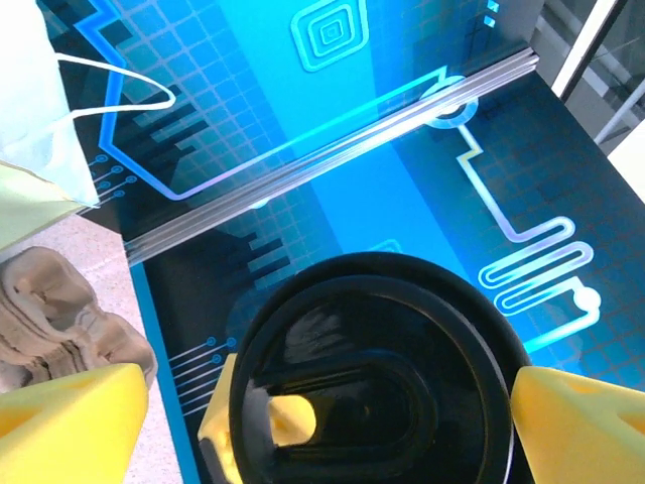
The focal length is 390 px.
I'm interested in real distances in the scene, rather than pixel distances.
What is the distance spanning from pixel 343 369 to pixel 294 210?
73.3 centimetres

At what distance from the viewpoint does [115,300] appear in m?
0.698

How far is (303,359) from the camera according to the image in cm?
11.5

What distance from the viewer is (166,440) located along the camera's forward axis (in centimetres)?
65.7

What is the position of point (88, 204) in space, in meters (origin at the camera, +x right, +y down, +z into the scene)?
(-0.159, -0.025, 0.263)

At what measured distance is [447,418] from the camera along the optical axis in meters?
0.104

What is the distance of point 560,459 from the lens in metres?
0.075

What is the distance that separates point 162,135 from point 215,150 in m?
0.101

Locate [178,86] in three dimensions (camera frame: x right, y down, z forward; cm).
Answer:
(-20.7, -22.3, 56.1)

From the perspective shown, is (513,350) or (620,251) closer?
(513,350)

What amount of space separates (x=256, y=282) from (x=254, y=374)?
696mm

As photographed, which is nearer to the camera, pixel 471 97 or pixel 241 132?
pixel 241 132

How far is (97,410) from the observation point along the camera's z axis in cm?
7.6

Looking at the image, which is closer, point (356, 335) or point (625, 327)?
point (356, 335)

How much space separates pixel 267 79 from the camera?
2.021ft

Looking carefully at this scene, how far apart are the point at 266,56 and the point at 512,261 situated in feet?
1.795

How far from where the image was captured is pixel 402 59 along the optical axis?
0.696m

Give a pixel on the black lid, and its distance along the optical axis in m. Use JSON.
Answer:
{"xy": [372, 384], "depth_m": 0.111}
